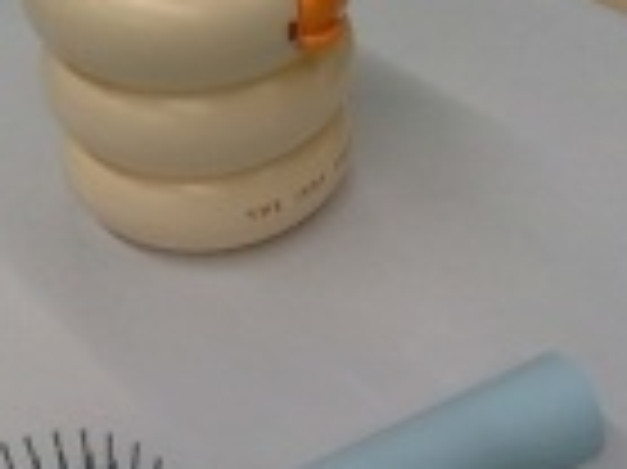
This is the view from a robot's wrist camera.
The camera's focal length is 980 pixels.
depth of pixel (33,335)
A rough figure will do. Write numbers in words.
Answer: thirty-one centimetres
In this picture, how far from the camera is pixel (466,317)? A rough figure will do. Write numbers in words.
Answer: thirty-one centimetres
what is the distance from camera to pixel (507,227) minus the distance to pixel (511,372)
A rough figure will do. Write numbers in words.
Answer: seven centimetres
So how far away from us is pixel (15,376) in this picture? A rough figure will do. Write numbers in words.
Answer: thirty centimetres
Does pixel (552,128) fall at a range of less than 60 centimetres from the camera?
Answer: yes
Tell me the distance from the viewpoint to pixel (548,421). A rough figure will do. Write numbers in words.
Answer: twenty-six centimetres
